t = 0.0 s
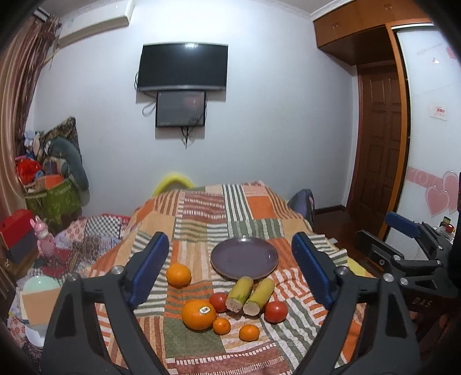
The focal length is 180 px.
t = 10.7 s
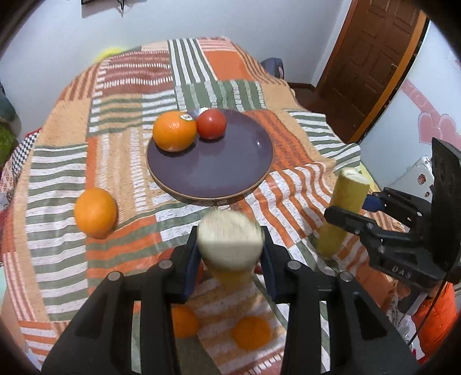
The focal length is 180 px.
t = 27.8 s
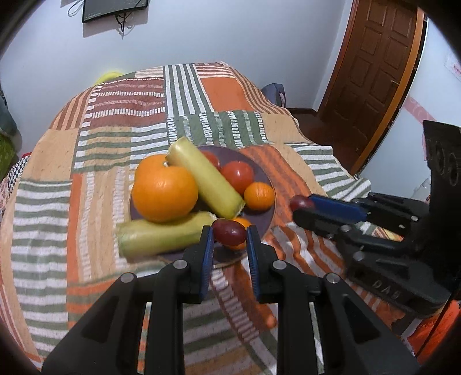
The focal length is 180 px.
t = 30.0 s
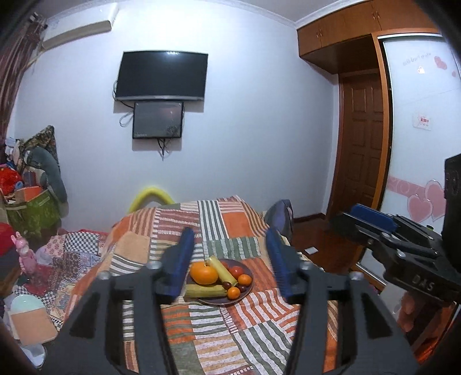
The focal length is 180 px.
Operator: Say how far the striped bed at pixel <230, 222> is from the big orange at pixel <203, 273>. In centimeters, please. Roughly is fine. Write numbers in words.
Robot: thirty-nine centimetres
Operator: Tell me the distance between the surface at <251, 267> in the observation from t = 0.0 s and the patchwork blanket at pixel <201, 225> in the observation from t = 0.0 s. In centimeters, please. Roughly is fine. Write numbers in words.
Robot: twenty-seven centimetres
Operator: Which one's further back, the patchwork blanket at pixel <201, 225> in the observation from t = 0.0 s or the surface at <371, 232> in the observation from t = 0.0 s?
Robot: the surface at <371, 232> in the observation from t = 0.0 s
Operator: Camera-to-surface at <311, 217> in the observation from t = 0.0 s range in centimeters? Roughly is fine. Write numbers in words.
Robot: one hundred fifty-nine centimetres
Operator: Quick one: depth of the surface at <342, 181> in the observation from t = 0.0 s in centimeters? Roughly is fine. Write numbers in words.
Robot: two hundred four centimetres
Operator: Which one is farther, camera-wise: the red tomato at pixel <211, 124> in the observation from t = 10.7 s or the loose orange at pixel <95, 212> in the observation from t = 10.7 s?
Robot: the red tomato
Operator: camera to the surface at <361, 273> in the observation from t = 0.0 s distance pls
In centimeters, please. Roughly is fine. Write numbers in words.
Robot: forty-one centimetres
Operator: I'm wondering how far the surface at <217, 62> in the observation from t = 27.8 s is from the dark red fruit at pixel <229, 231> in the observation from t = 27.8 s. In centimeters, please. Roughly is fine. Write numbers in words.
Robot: sixty-eight centimetres
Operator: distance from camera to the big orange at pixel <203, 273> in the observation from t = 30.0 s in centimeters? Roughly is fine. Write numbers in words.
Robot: forty centimetres
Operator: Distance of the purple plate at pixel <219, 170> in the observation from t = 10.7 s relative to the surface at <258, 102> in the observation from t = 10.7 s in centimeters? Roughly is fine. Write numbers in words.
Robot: twenty-seven centimetres
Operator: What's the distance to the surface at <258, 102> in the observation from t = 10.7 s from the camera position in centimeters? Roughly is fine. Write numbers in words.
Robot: forty-two centimetres
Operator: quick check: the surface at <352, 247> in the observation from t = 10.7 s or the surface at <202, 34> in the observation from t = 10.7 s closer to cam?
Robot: the surface at <352, 247> in the observation from t = 10.7 s
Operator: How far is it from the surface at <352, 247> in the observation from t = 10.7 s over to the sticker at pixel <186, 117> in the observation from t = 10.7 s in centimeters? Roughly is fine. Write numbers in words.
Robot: thirty-one centimetres
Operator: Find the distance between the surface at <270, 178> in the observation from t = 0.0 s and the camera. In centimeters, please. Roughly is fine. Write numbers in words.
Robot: one hundred seventy-two centimetres
